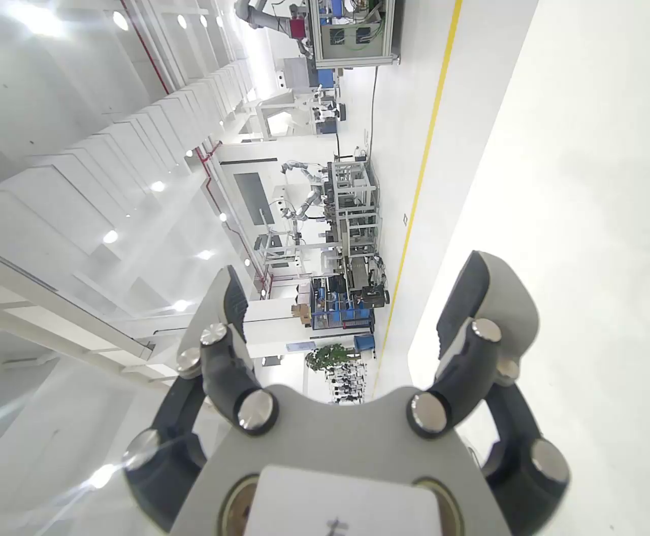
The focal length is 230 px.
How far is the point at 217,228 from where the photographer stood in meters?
6.081

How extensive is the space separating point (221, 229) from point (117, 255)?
2543 mm

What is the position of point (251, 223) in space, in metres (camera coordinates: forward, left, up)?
(6.865, 2.847, 0.823)

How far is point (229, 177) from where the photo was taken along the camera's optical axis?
6.340 m

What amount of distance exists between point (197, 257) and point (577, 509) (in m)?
6.575

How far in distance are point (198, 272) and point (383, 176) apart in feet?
16.100

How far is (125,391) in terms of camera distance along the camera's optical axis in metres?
4.346

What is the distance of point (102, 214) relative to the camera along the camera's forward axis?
10.005 ft

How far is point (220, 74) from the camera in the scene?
5058 mm

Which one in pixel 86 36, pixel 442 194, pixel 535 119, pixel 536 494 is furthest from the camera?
pixel 86 36

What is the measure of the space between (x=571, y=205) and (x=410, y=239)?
2.592m

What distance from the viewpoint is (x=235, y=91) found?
558.0cm

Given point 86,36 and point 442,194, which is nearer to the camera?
point 442,194

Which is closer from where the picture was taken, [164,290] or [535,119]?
[535,119]

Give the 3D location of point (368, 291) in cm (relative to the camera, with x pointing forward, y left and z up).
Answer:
(438.0, -45.8, -78.0)

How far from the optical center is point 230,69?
5.355 meters

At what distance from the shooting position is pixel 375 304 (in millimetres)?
4313

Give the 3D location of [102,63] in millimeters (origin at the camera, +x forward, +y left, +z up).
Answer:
(3514, 3800, 2940)

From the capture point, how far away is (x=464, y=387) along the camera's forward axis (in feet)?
0.213

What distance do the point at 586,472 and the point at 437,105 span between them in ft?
6.981

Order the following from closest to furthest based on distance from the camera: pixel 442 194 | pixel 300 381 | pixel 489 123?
pixel 489 123 → pixel 442 194 → pixel 300 381

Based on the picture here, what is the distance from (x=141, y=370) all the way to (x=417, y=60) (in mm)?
6912

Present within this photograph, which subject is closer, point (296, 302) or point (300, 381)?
point (296, 302)
